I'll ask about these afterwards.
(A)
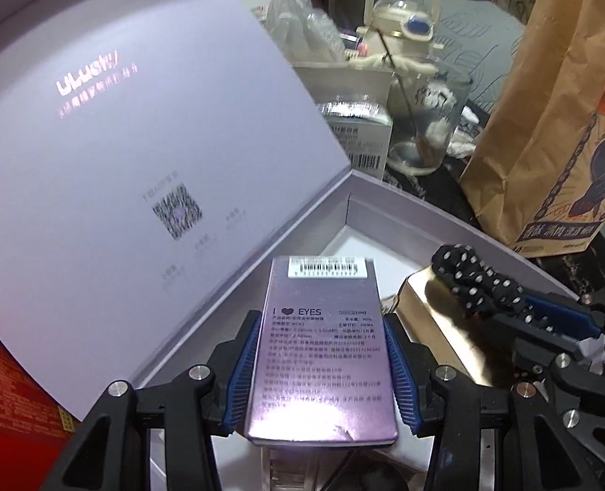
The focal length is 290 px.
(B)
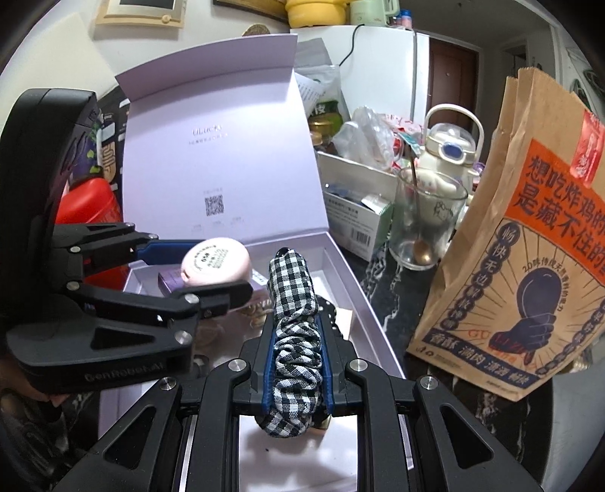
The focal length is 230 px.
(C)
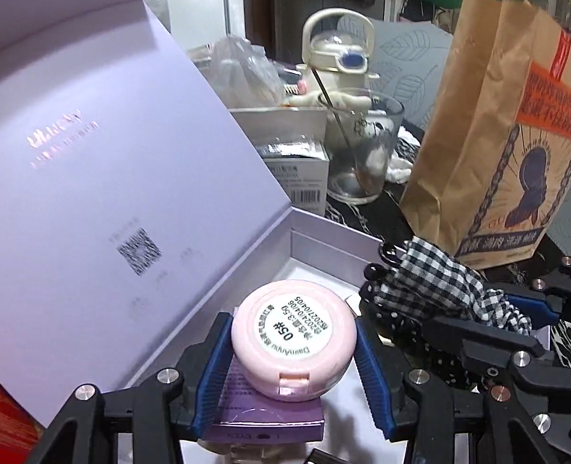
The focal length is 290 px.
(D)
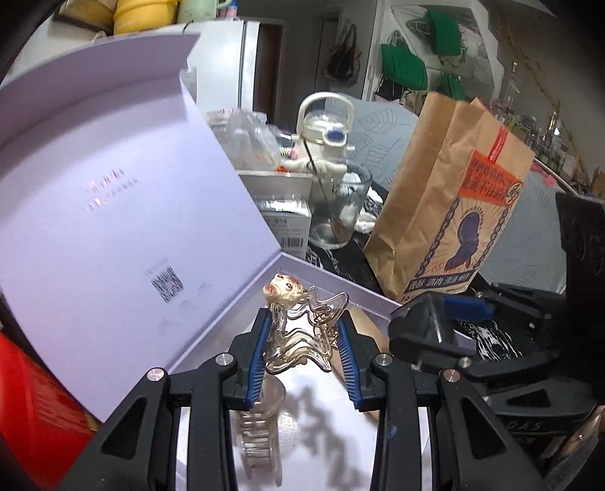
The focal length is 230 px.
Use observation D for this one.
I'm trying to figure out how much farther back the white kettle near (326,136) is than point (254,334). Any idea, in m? ~0.222 metres
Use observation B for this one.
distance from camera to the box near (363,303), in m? ~0.178 metres
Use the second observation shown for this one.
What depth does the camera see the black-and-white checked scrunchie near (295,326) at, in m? ~0.097 metres
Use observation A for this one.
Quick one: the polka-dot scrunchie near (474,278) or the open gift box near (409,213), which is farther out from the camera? the open gift box
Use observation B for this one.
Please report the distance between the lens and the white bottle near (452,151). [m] ~0.238 metres
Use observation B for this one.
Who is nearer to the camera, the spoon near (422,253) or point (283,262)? point (283,262)
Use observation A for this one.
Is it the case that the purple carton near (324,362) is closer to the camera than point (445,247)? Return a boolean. true
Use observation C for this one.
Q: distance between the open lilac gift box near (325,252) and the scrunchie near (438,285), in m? ~0.130 metres
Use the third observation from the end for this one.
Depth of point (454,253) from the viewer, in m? ~0.174 metres
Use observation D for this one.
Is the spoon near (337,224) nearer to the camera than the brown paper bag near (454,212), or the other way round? the brown paper bag
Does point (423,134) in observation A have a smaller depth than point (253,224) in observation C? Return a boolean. false
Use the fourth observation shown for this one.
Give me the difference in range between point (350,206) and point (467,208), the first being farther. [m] ~0.136 metres
